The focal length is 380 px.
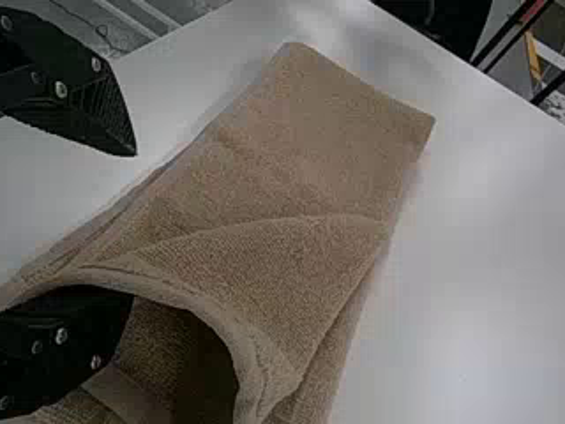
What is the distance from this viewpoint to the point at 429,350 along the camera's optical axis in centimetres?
27.5

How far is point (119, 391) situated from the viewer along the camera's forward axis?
18.3cm

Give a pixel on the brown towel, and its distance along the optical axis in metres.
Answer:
[327,151], 0.350 metres

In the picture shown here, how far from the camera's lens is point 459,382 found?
0.880 feet

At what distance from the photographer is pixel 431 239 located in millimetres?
348

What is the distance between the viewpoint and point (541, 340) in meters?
0.323

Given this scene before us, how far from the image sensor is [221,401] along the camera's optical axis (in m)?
0.197

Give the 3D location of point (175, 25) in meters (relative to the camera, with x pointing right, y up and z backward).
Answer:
(-0.409, 0.712, -1.445)

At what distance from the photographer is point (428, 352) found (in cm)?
27.3

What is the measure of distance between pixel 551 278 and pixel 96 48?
1.718m

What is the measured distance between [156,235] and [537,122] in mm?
639

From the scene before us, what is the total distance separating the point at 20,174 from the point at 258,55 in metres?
0.276

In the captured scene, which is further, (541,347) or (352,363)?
(541,347)

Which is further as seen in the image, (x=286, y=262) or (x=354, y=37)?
(x=354, y=37)

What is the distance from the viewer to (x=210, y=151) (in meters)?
0.295

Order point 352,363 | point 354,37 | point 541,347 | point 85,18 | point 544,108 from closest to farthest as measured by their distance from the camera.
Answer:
point 352,363
point 541,347
point 354,37
point 85,18
point 544,108

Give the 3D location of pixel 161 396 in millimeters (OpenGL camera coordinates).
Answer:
(-61, -92, -189)

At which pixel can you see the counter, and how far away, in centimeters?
[504, 310], 32.9 centimeters

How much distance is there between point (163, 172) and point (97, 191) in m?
0.046
